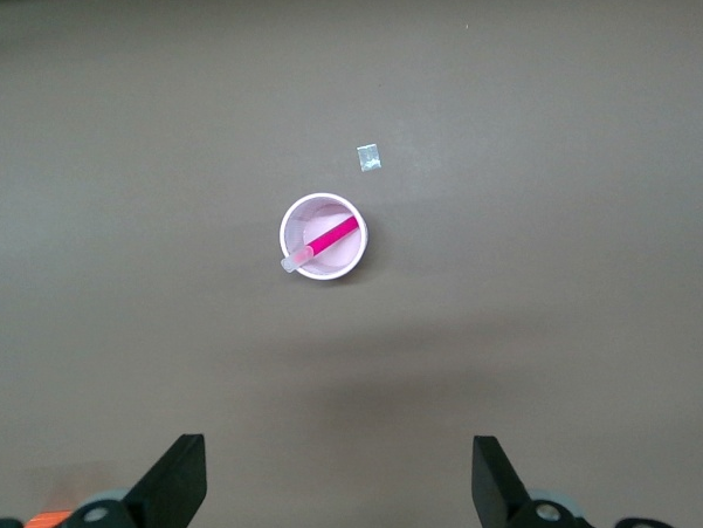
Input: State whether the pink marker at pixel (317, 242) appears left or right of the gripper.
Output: left
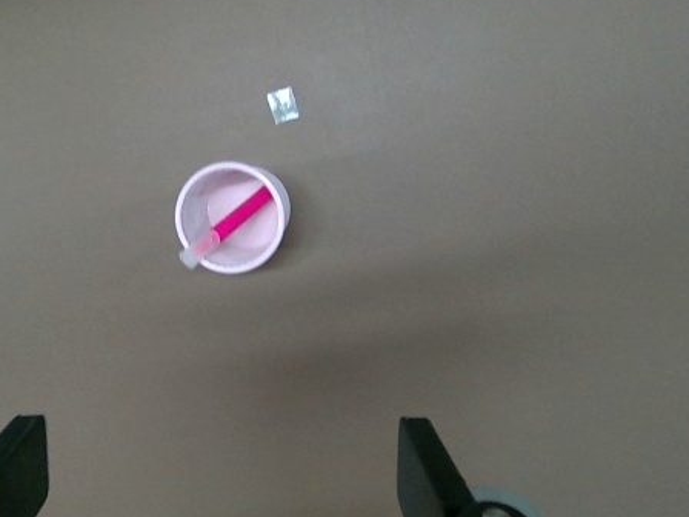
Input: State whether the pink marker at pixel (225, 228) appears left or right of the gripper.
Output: left
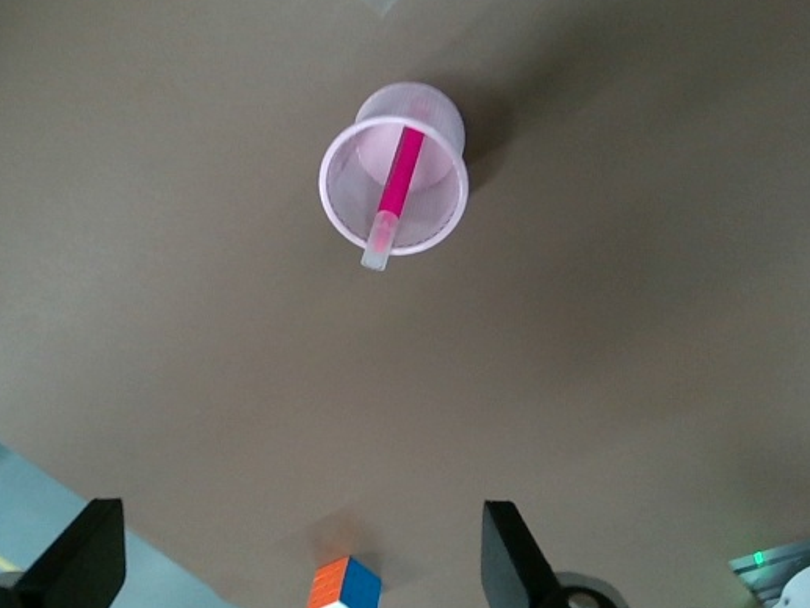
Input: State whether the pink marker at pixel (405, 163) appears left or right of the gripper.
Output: right
